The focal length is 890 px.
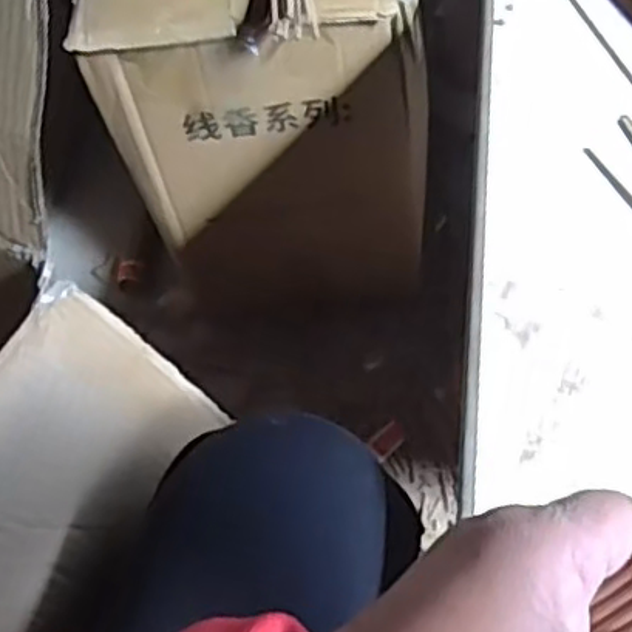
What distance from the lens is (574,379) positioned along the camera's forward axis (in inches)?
17.91

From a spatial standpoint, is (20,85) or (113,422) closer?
(20,85)

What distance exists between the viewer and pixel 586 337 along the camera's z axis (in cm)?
46.7

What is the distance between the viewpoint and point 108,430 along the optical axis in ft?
1.77

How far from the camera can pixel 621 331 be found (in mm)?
466

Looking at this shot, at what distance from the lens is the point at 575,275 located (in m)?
0.49

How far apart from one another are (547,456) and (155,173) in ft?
1.62

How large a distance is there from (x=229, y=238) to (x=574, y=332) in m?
0.52

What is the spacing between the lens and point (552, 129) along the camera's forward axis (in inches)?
21.33

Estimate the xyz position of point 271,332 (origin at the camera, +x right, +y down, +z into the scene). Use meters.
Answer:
(-0.047, 0.017, 0.947)

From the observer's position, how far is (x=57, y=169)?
3.583 ft

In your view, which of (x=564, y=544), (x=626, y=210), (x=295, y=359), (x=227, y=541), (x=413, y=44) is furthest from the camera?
(x=295, y=359)

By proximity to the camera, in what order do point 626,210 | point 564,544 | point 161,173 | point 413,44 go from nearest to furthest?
point 564,544 < point 626,210 < point 413,44 < point 161,173

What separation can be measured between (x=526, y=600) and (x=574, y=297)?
0.31m

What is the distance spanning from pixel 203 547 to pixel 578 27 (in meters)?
0.41

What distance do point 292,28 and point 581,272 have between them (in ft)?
0.98

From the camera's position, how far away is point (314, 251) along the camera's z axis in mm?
937

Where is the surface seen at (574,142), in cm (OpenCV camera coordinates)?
(16.0, -10.7, 53.5)

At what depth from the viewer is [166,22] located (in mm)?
694

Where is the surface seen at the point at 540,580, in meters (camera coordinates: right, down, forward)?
(0.051, 0.059, 0.201)

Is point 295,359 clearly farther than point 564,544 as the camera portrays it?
Yes

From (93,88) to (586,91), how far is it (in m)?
0.40

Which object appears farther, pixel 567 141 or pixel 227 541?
pixel 567 141
